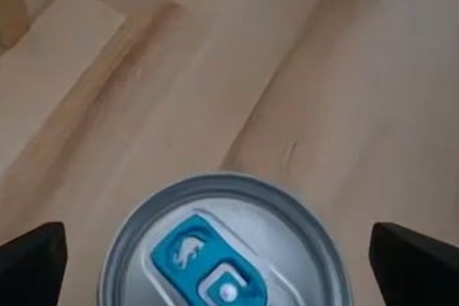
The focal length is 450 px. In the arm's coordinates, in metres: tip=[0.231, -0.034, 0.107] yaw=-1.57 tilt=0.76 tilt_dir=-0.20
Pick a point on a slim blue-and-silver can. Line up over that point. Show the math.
Slim blue-and-silver can: at (224, 290)
Spot straight below the gripper: (226, 244)
Offset right in the image ≈ -0.005 m
Offset up in the image ≈ -0.013 m
Image right, in the arm's axes = (cos(yaw), sin(yaw)) = (cos(-1.57), sin(-1.57)) = (0.001, -1.000)
Image up, in the arm's axes = (-sin(yaw), cos(yaw)) = (1.000, 0.001)
Move = offset right * image right + offset up * image up = -0.005 * (0.001, -1.000) + (-0.013) * (1.000, 0.001) = (-0.013, 0.005) m
Goal = tip + move = (0.231, -0.034) + (-0.013, 0.005) = (0.218, -0.029) m
Length of the move = sqrt((-0.013)^2 + 0.005^2) = 0.014 m
Lined up to begin with (within 0.02 m)? 0.014 < 0.02, so yes
